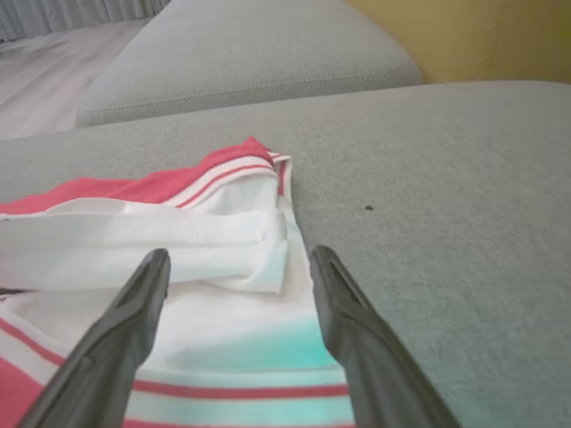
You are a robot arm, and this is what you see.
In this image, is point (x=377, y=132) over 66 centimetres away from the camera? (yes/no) No.
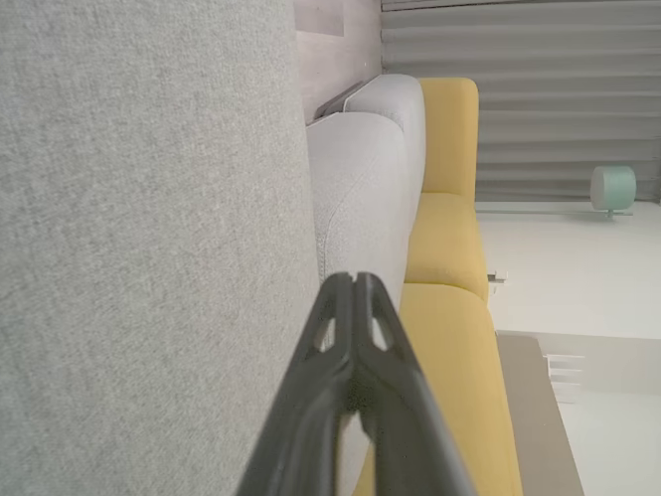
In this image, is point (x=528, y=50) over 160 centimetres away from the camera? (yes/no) Yes.
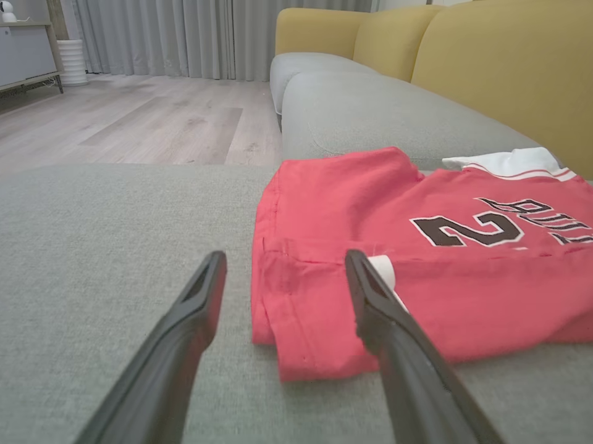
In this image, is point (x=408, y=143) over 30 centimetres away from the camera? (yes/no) Yes.
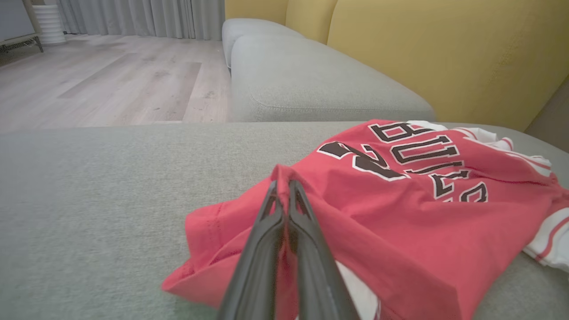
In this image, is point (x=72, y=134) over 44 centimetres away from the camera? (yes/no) No.
